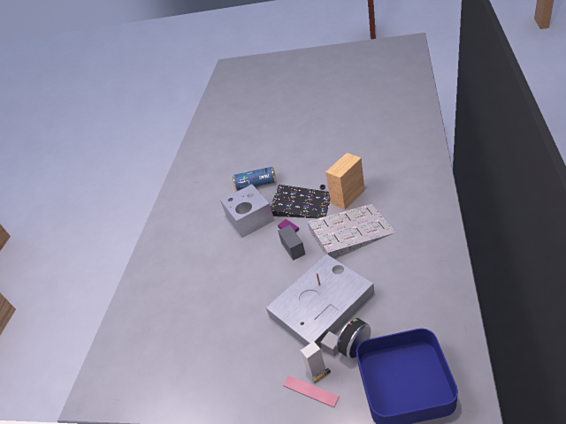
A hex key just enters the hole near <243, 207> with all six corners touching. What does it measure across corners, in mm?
50 mm
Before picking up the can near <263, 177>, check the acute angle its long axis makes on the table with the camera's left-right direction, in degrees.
5 degrees
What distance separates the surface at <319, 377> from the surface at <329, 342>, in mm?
78 mm
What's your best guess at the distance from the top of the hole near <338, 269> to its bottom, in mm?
15 mm
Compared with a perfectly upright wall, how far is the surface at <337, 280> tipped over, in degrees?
90 degrees
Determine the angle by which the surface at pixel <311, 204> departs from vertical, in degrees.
81 degrees
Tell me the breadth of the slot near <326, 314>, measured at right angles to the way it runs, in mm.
28 mm
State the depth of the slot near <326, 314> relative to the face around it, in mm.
4 mm
